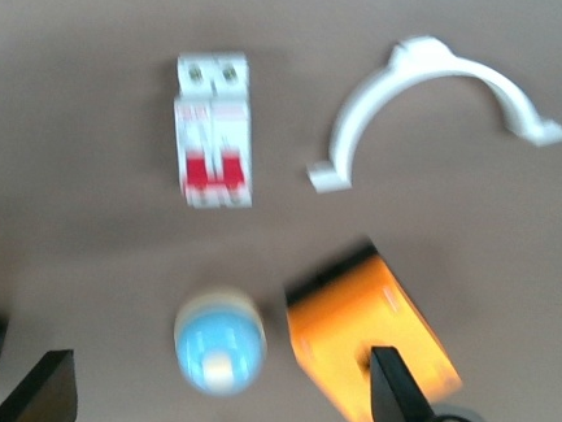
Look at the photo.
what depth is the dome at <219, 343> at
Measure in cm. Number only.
33.0
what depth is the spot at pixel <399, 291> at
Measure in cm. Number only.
29.4
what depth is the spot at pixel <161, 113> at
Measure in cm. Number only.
30.2
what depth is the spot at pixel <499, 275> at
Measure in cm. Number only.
36.7
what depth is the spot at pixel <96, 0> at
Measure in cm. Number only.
27.2
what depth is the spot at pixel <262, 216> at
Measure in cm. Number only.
33.5
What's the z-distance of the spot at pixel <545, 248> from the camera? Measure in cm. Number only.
36.0
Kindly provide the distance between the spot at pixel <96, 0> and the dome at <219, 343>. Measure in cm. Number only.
22.3
